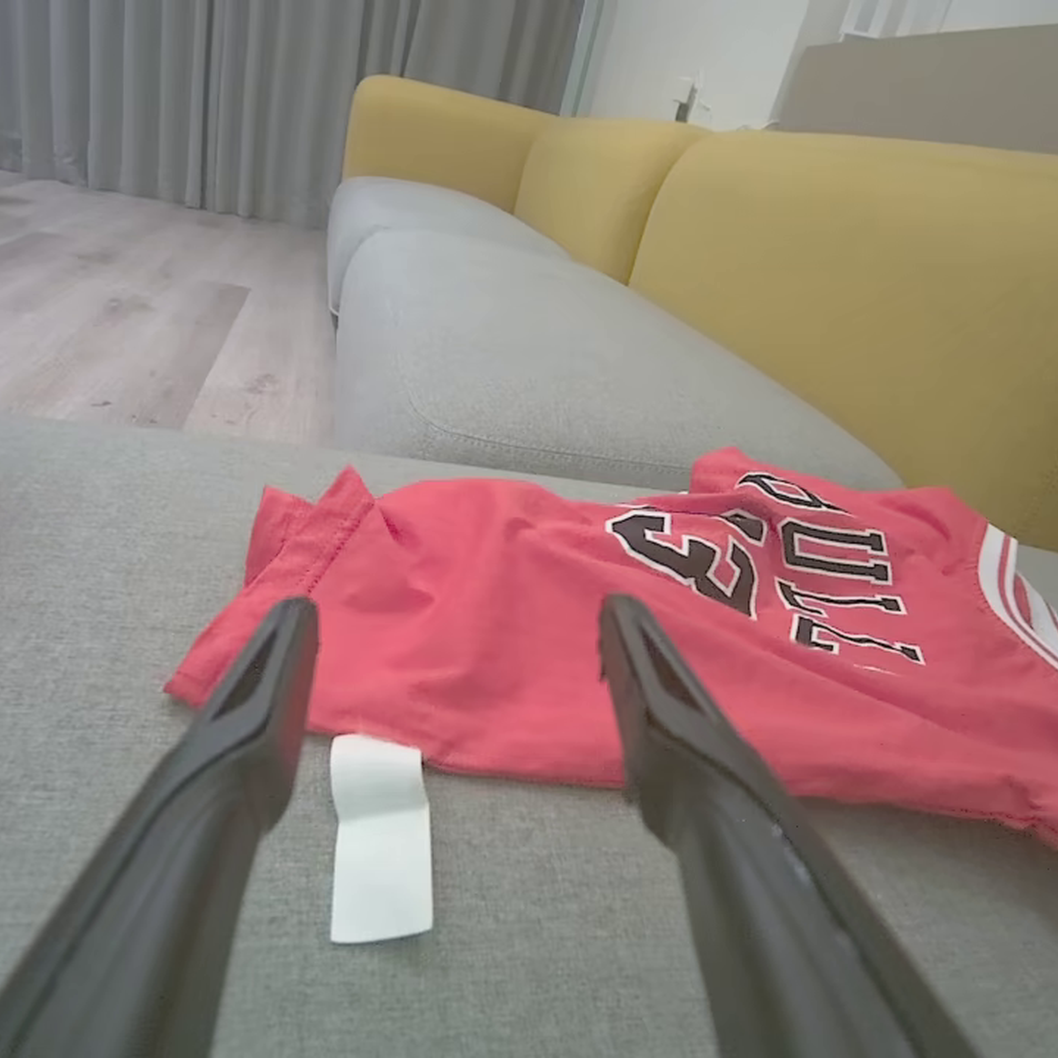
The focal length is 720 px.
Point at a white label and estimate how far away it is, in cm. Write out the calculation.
Location: (382, 832)
Endpoints: (381, 741), (381, 941)
Size in pixels = 941 - 741 = 200 px
Actual size ~ 5.5 cm
Distance = focal length * actual size / size in pixels = 720 * 5.5 / 200 = 19.8 cm
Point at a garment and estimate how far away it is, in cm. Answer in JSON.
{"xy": [529, 631], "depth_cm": 25.4}
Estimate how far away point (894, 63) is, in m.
1.269
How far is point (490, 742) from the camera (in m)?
0.219
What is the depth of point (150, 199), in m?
3.201
